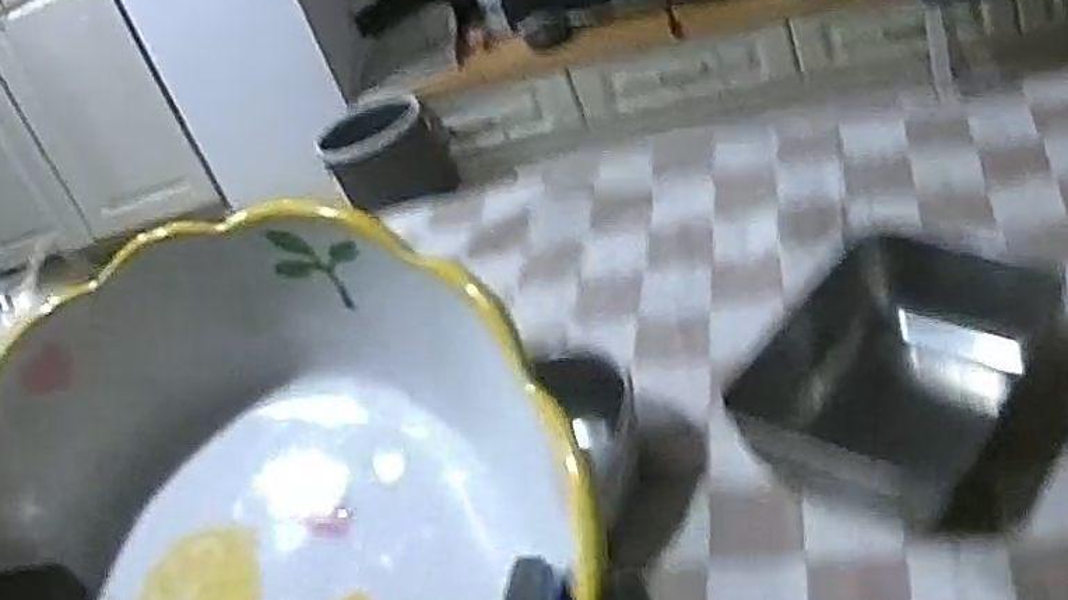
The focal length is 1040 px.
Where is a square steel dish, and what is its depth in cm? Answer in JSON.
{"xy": [917, 381], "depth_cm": 44.6}
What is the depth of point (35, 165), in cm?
242.0
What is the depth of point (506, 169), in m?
2.274
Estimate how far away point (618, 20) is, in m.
2.100
